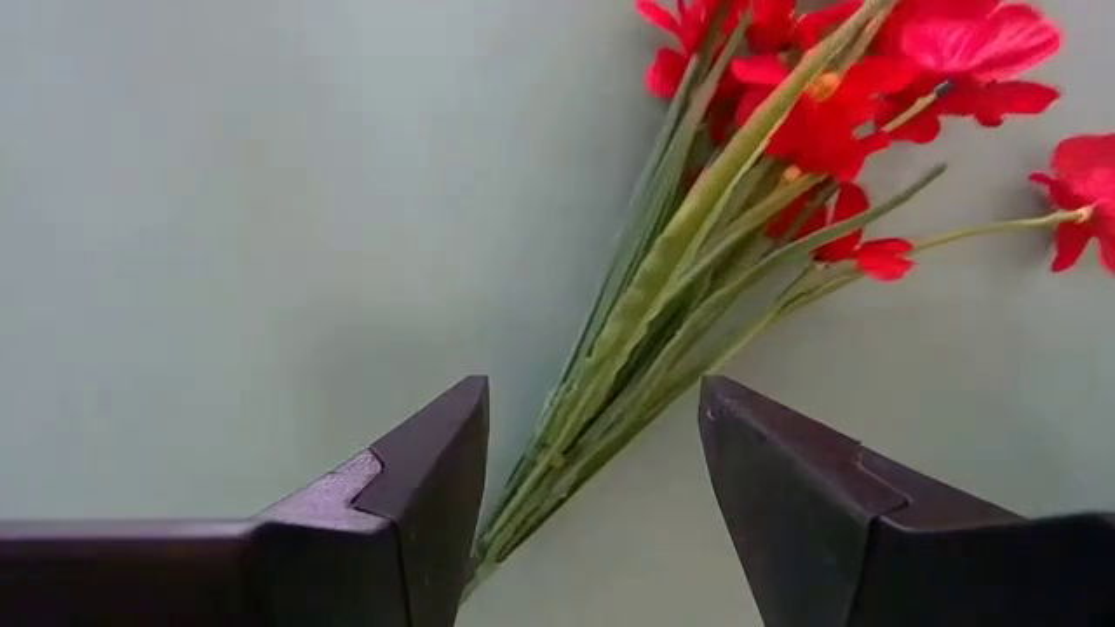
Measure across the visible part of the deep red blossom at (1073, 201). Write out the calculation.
Physical span ≈ 3.3 cm
Edges: (1073, 138), (1073, 265)
Span in the image = 265 − 138 = 127 px
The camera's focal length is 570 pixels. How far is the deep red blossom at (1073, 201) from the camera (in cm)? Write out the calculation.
Depth = focal length × physical span / span in the image = 570 × 3.3 / 127 = 14.8 cm
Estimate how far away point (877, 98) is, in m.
0.122
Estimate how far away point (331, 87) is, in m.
0.157
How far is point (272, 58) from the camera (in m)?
0.157
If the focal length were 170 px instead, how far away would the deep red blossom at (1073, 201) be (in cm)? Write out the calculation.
Depth = focal length × physical span / span in the image = 170 × 3.3 / 127 = 4.4 cm
